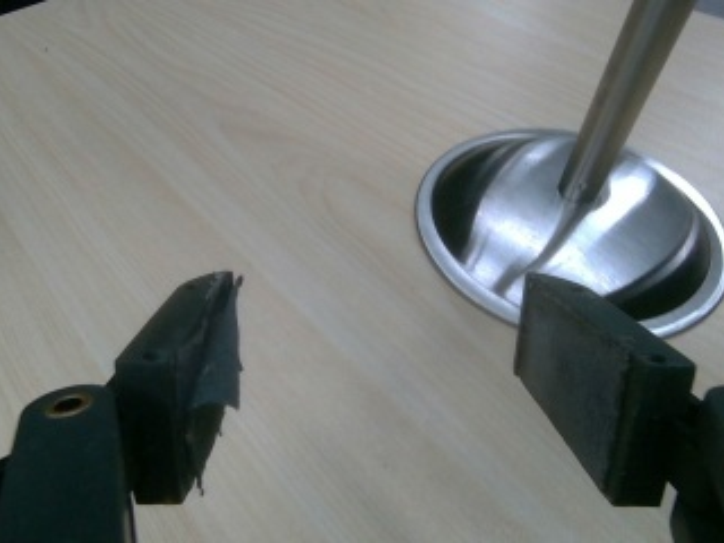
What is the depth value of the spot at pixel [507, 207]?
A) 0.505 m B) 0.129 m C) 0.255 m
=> C)
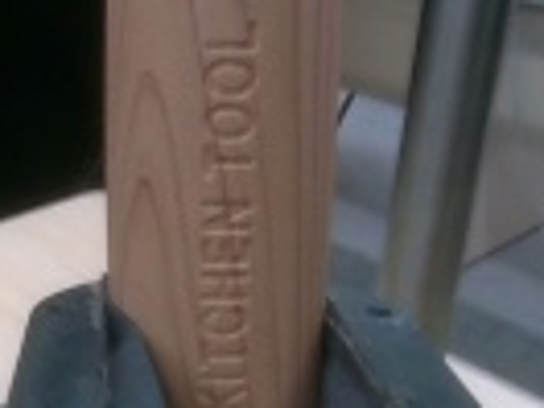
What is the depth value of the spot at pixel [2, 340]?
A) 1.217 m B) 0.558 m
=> B)
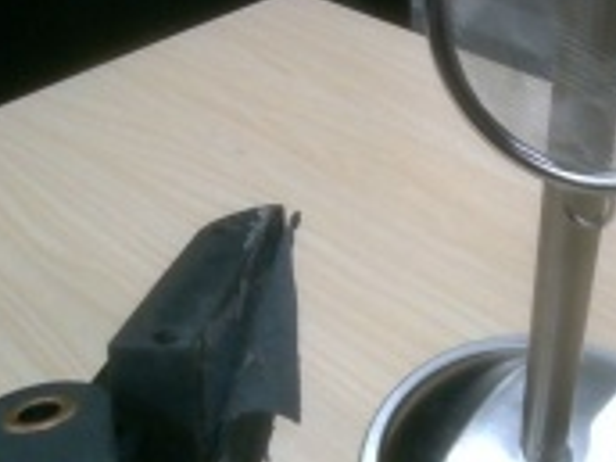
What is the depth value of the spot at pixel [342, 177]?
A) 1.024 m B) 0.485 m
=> B)
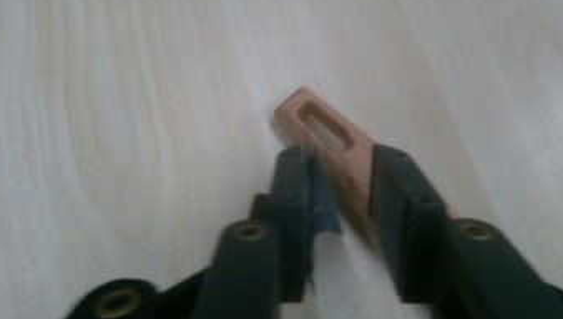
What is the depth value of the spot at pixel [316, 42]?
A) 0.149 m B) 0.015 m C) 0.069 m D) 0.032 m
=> A)
